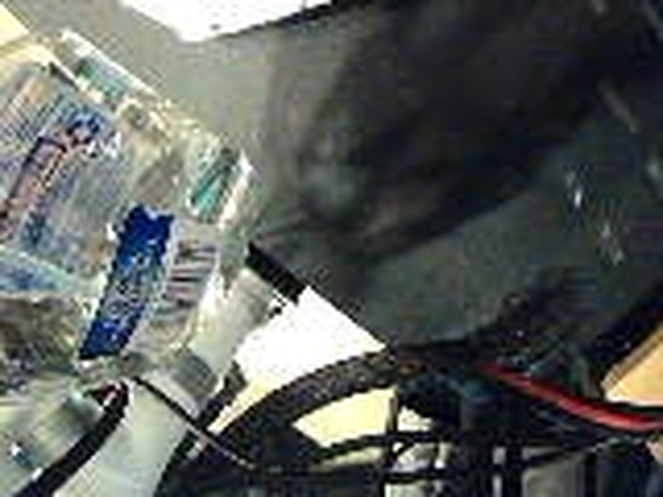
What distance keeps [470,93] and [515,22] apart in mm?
56

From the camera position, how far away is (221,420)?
6.400 ft

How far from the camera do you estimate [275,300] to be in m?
0.432

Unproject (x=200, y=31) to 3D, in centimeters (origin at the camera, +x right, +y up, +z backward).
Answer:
(-8.2, 14.2, -15.9)

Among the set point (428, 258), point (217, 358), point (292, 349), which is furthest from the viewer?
point (292, 349)

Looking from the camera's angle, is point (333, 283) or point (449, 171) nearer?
point (449, 171)

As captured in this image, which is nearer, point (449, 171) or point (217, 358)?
point (449, 171)

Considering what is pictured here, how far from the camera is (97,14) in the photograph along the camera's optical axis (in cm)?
18.8

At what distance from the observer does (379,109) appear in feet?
0.662

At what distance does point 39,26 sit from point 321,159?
398mm

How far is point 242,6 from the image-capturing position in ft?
0.474

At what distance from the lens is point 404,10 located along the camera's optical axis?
16.3 cm

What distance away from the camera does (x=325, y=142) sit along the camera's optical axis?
223mm

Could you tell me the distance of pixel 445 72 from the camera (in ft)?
0.592

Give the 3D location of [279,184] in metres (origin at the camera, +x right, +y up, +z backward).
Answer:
(-0.041, 0.051, -0.249)

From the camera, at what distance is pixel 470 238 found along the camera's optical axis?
240 millimetres

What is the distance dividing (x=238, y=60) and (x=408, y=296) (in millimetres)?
240

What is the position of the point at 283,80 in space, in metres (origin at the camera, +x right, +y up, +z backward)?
(-0.030, 0.120, -0.202)

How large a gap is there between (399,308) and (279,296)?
0.189 meters

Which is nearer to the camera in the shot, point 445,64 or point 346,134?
point 445,64

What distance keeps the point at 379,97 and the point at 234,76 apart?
4.43 inches

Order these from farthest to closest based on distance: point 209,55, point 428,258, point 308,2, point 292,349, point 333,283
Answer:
1. point 292,349
2. point 333,283
3. point 428,258
4. point 209,55
5. point 308,2

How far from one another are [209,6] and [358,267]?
231 millimetres
